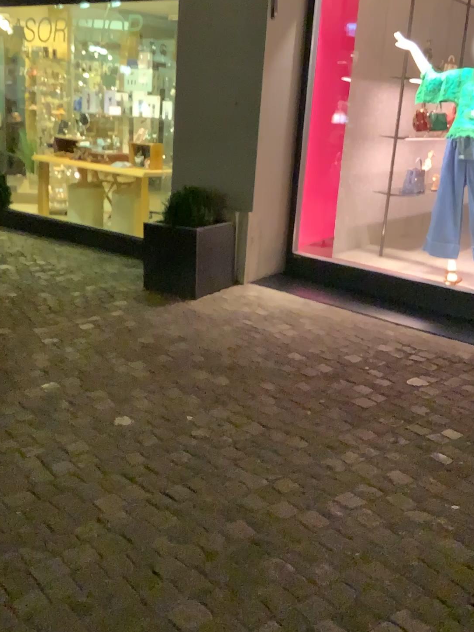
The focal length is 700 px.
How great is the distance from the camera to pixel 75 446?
2.88m

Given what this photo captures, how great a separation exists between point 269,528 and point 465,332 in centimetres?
271

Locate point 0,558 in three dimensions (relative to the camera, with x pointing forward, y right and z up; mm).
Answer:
(2180, -733, -749)

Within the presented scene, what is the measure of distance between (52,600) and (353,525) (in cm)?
103

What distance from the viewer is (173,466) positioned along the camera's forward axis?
278 cm

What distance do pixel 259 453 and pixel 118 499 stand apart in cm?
65

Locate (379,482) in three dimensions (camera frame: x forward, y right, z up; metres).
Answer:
(2.74, 0.55, -0.64)

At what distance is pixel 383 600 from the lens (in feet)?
6.93

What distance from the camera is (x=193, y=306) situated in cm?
490

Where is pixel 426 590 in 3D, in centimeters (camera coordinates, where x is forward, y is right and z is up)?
(216, 57, -82)

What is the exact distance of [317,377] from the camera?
3.74m

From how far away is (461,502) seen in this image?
103 inches

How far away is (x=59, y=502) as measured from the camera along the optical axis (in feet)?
8.19

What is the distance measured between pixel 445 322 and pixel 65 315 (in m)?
2.55

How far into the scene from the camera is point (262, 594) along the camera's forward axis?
2101 mm

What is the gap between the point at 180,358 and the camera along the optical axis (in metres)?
3.89

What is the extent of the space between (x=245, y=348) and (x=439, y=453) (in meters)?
1.42
